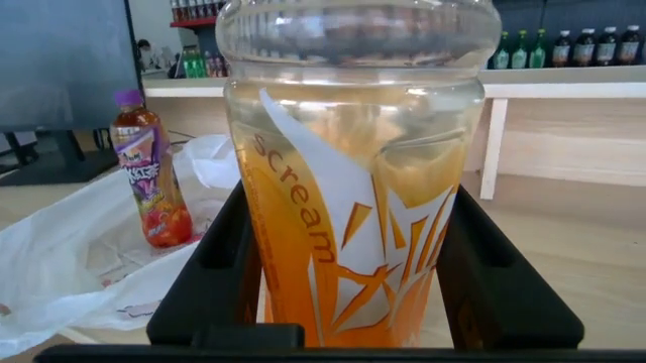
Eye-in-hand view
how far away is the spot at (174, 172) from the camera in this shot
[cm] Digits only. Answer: 46.4
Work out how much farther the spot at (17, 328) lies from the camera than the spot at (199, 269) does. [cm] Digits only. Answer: 21.9
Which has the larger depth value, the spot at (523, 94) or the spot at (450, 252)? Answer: spot at (523, 94)
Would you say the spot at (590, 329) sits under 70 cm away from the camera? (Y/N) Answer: Y
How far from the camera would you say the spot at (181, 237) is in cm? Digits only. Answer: 47.3
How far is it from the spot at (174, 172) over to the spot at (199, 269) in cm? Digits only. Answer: 42.9
